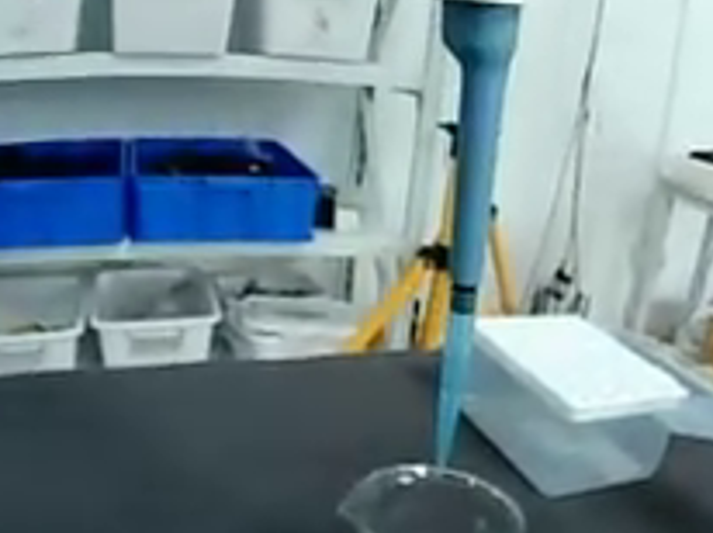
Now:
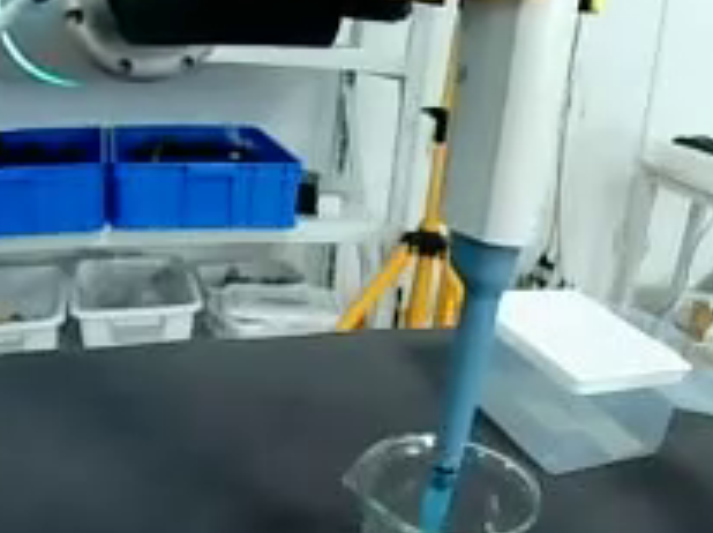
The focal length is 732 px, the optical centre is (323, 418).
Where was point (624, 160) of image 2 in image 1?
[642, 177]
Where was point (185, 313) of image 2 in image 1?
[203, 325]
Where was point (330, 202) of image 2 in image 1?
[348, 216]
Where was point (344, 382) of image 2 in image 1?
[352, 401]
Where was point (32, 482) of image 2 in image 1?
[51, 501]
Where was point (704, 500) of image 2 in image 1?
[696, 523]
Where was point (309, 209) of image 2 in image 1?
[327, 223]
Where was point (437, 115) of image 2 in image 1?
[452, 131]
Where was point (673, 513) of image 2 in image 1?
out of view
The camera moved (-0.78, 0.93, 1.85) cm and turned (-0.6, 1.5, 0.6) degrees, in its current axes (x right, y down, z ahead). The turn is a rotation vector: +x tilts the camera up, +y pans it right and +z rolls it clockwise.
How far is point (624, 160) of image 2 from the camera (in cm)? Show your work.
Same point in image 1: (642, 177)
Lens distortion: too large to triangulate
Estimated depth ≈ 251.4 cm
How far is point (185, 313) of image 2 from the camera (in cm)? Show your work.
Same point in image 1: (203, 325)
Lens distortion: small
With the camera's turn undone = (203, 325) rotated by (0.6, -1.5, -0.6) degrees = (182, 318)
Disparity in y = 318 - 313 = 5 px, too small to triangulate
Estimated depth ≈ 169.6 cm
